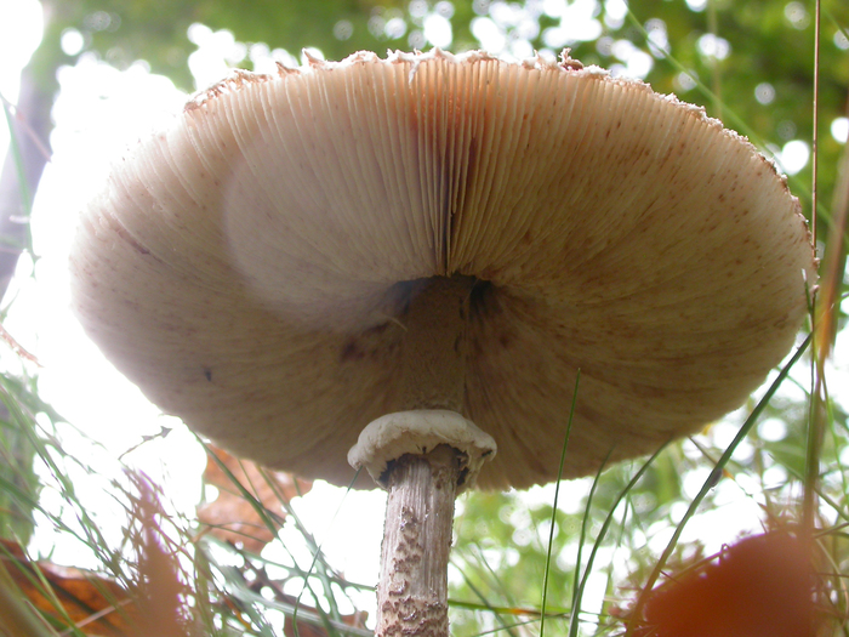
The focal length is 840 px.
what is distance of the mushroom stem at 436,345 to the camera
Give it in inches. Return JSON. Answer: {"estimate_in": 8.4}
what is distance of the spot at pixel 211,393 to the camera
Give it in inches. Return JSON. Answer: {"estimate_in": 9.2}
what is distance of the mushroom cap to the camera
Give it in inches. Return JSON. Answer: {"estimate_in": 6.9}
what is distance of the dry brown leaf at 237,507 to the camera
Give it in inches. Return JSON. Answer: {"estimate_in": 11.2}
